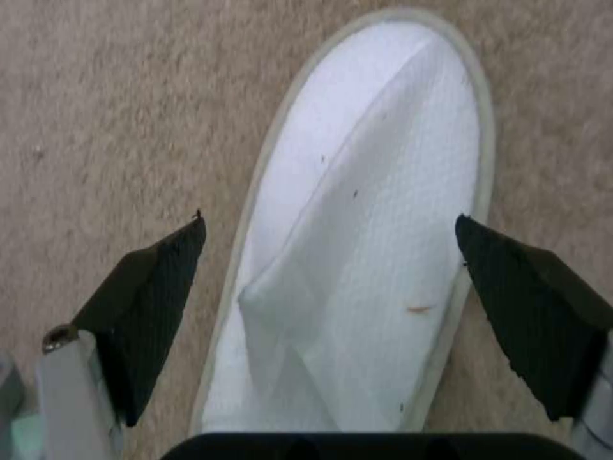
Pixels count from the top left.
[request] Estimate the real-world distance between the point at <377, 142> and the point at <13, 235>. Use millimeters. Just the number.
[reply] 291
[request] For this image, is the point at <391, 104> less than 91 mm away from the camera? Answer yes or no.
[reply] no
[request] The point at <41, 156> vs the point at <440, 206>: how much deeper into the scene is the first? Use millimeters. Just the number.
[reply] 121
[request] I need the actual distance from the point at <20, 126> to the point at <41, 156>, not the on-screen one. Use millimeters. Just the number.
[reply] 44
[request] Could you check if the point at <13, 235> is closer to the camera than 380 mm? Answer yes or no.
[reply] yes
